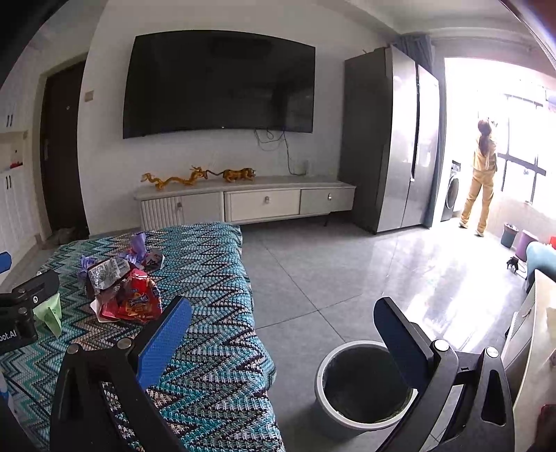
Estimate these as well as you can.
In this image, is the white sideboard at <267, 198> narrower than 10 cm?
No.

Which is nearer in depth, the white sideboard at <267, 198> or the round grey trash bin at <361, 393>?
The round grey trash bin.

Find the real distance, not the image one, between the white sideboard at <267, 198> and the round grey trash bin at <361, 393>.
Roughly 135.5 cm.

